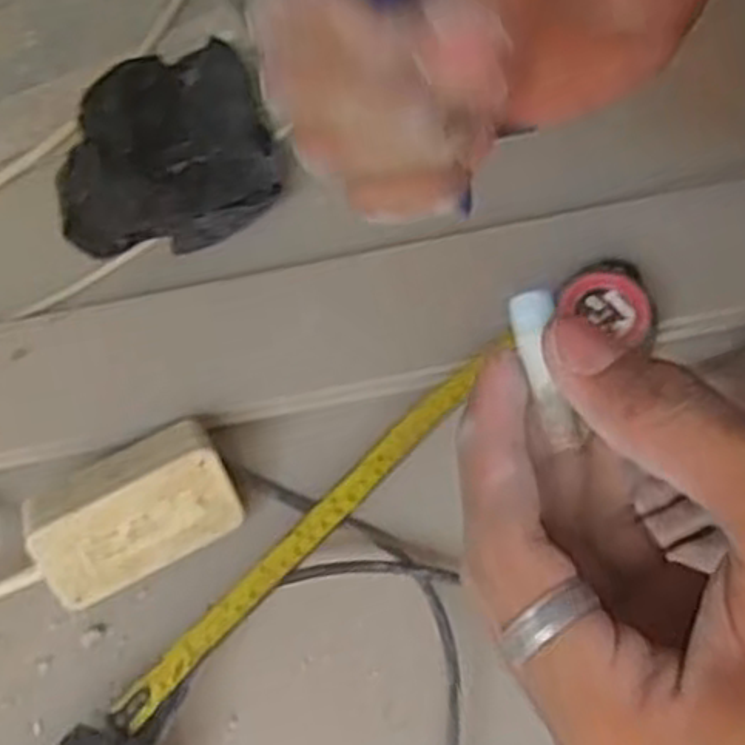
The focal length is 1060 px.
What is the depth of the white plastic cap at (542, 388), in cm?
24.2
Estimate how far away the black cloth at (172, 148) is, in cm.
74.3
